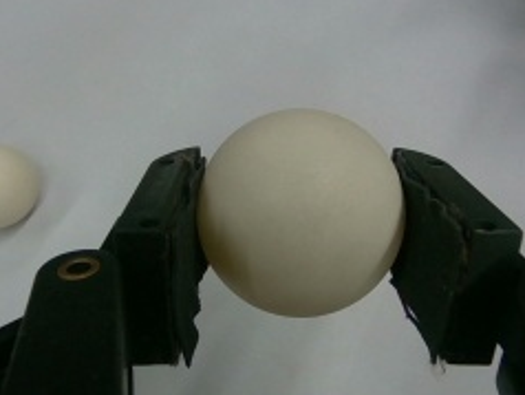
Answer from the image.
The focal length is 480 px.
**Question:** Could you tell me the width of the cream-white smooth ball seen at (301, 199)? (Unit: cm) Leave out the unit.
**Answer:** 3.8

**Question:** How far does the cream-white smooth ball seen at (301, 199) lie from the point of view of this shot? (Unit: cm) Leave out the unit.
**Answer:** 8.2

